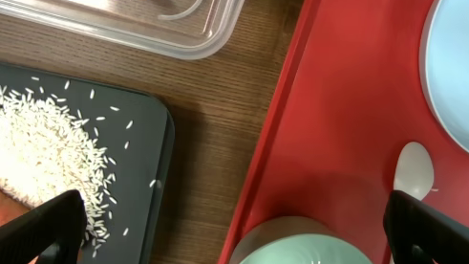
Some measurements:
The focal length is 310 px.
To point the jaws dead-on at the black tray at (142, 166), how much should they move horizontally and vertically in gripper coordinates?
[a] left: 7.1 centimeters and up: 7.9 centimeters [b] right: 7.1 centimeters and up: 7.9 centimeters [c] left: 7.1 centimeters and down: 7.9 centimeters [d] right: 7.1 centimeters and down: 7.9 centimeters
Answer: c
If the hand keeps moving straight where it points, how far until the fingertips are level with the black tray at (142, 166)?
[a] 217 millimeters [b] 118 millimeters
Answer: b
